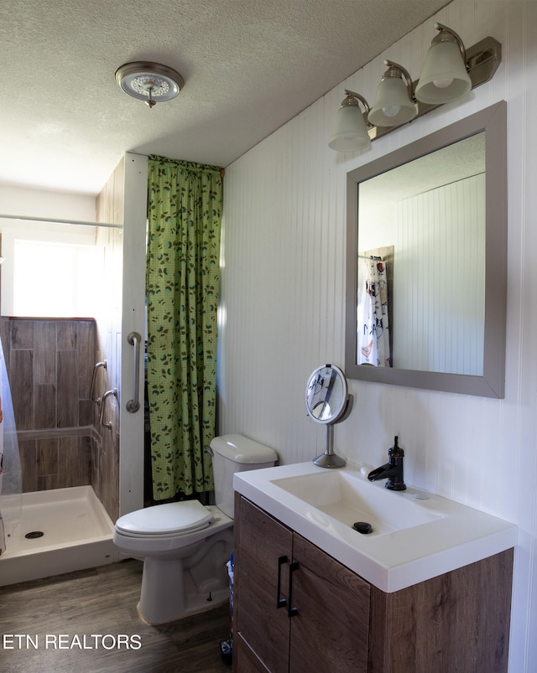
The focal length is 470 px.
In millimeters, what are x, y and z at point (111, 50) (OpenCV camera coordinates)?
(-571, -1038, 1706)

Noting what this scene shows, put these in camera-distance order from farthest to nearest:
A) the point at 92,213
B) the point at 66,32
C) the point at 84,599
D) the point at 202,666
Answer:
the point at 92,213 → the point at 84,599 → the point at 202,666 → the point at 66,32

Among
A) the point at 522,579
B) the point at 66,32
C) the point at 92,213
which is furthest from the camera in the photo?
the point at 92,213

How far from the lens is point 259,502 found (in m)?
1.51

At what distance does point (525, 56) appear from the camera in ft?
3.98

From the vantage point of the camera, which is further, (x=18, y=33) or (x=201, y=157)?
(x=201, y=157)

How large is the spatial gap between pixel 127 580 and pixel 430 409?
2032 millimetres

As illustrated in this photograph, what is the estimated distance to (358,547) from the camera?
3.60ft

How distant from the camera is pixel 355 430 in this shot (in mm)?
1794

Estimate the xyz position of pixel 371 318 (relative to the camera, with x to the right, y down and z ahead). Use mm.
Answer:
(374, -64, 1711)

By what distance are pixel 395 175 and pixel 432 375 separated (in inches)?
27.7

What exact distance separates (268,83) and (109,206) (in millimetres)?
1687

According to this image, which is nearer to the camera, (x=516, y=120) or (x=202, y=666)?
(x=516, y=120)

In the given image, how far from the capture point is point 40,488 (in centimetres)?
357

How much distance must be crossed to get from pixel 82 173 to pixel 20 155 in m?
0.42

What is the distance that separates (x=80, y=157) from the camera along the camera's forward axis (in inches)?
112

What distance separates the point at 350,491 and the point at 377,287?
28.7 inches

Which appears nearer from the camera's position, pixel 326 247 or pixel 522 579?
pixel 522 579

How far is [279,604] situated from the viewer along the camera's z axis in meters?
1.37

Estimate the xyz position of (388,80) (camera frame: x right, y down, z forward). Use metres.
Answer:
(0.36, -0.77, 1.41)

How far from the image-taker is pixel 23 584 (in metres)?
2.54

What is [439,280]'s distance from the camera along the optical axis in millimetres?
1453

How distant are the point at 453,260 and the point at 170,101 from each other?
57.1 inches
